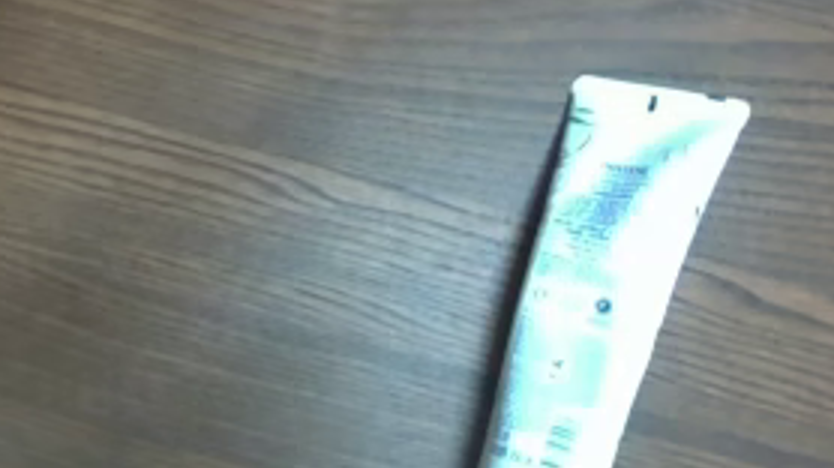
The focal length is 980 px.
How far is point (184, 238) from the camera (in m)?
0.438
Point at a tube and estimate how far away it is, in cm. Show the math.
Position in the image: (649, 136)
Opposite edges: (520, 296), (652, 346)
Size in the image = √((652 - 520)² + (346 - 296)²) = 141 px
Actual size ≈ 5.6 cm
Distance = focal length · actual size / size in the image = 980 · 5.6 / 141 = 38.9 cm
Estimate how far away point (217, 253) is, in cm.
43.8
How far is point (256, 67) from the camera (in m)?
0.450
